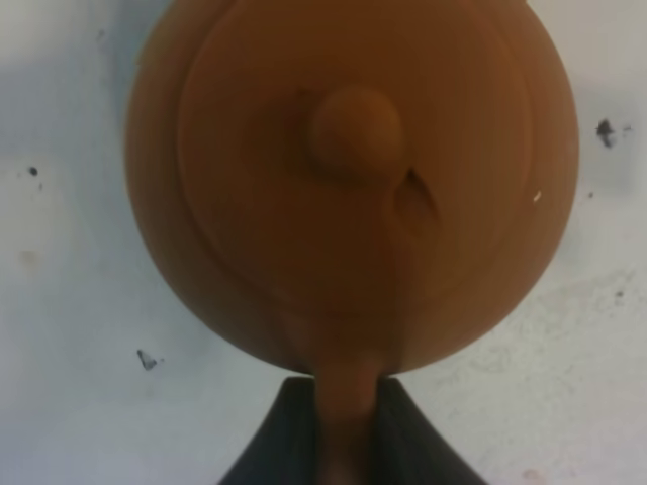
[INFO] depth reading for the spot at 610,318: 7.0 inches
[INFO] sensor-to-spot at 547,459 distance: 7.5 inches
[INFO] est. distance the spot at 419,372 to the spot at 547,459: 1.8 inches
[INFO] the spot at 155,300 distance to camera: 7.9 inches
